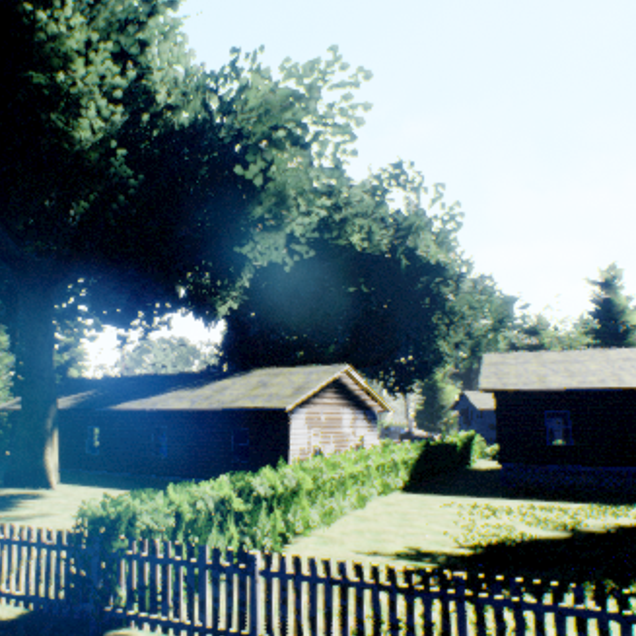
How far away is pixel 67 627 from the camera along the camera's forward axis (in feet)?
29.2

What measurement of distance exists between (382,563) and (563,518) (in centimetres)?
1000

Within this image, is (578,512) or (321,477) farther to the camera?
(578,512)

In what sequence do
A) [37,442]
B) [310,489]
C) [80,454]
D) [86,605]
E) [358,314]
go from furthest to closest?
[358,314] → [80,454] → [37,442] → [310,489] → [86,605]

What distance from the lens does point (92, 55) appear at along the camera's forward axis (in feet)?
63.2

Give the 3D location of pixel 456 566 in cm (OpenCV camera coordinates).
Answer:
(279, 531, 1415)

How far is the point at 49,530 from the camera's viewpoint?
9183mm

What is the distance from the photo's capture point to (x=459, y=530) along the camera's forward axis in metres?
18.9

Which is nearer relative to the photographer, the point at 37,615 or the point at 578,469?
the point at 37,615

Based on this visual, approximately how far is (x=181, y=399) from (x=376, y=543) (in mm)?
16697

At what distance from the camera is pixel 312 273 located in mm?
44294

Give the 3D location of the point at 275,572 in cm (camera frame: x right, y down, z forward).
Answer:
(-60, 326, 806)

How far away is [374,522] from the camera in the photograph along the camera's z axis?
64.9ft

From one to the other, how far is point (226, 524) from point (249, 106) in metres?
14.7

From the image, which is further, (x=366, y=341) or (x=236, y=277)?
(x=366, y=341)

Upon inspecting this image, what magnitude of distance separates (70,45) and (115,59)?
10.3ft

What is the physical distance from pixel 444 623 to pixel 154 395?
27.1 metres

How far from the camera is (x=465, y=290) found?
152ft

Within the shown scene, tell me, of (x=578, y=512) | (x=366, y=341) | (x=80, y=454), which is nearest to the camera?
(x=578, y=512)

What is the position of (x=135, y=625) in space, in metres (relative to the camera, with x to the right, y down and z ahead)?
(-2.81, 4.67, 9.18)

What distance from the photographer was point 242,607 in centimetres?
816

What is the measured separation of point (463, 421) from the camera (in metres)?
83.8

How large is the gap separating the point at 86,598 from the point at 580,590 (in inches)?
254
